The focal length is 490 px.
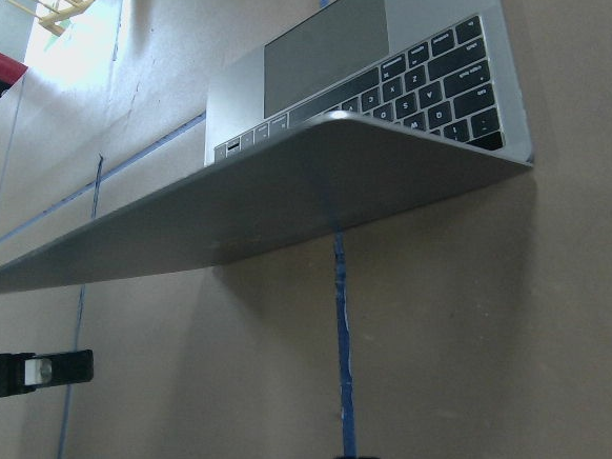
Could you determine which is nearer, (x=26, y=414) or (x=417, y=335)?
(x=417, y=335)

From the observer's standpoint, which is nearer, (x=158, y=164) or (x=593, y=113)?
(x=593, y=113)

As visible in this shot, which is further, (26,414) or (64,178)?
(64,178)

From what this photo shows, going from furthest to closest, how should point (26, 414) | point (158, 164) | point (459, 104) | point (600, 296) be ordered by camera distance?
point (26, 414), point (158, 164), point (459, 104), point (600, 296)

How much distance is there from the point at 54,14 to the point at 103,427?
973 mm

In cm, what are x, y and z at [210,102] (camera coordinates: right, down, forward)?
(-10.2, -13.6, 52.4)

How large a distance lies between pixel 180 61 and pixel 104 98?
0.19 m

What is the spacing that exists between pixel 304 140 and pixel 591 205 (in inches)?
8.03

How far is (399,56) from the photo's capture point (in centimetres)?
36.5

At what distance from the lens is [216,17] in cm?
57.8

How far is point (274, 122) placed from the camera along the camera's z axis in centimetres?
44.2

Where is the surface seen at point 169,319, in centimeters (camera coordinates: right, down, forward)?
(-13.4, 8.8, 48.0)

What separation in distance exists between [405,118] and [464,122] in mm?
47

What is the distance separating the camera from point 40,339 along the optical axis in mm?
657

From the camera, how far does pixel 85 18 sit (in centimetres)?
88.2

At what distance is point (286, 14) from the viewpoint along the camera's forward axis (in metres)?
0.49

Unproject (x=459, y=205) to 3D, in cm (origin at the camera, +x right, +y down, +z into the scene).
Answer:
(9.8, -1.5, 31.0)

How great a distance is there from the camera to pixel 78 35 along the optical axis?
89.0 centimetres

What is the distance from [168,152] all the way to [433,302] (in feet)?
1.25

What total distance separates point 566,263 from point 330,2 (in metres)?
0.32

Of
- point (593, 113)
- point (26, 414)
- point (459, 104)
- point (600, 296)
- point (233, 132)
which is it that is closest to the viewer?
point (600, 296)

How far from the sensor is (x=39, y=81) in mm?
968

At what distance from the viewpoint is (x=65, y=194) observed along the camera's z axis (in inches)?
28.85
